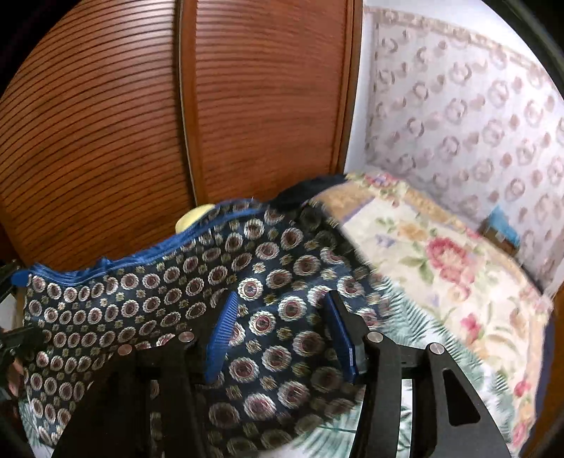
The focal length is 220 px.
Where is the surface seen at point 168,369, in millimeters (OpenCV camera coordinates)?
(-36, 41, 54)

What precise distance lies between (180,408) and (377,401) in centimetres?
5.2

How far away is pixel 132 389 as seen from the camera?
0.045 meters

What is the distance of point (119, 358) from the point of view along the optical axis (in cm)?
5.5

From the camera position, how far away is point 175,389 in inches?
1.85

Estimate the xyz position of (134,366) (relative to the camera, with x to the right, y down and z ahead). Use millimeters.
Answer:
(-50, 43, 53)

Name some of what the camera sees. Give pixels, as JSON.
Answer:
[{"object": "floral quilt", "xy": [440, 254]}, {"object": "fabric", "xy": [176, 299]}]

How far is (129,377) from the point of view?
48mm

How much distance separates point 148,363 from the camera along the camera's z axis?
2.25 inches

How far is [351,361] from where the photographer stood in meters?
0.065

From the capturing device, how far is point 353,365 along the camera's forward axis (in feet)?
0.209

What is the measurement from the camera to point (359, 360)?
65mm
